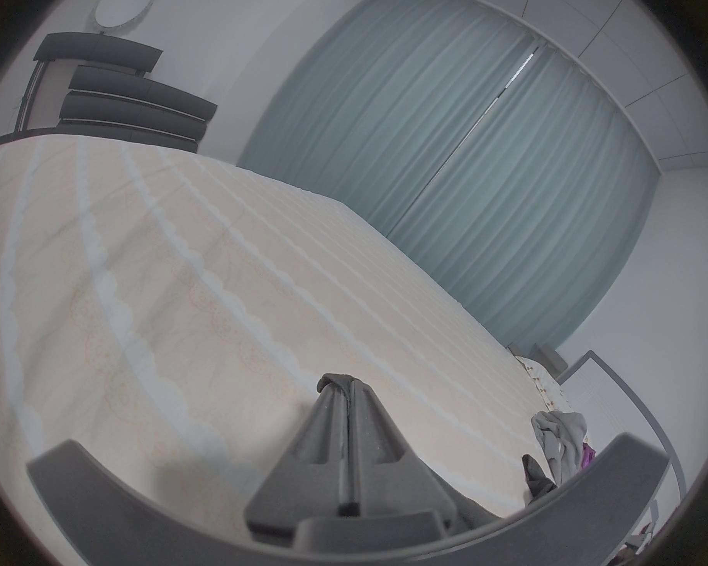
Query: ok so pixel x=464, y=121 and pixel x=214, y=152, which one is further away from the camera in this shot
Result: Pixel x=214, y=152
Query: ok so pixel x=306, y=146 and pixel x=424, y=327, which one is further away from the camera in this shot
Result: Pixel x=306, y=146
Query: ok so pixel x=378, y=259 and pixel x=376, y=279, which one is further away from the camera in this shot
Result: Pixel x=378, y=259
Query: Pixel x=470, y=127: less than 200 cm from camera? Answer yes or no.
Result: Yes
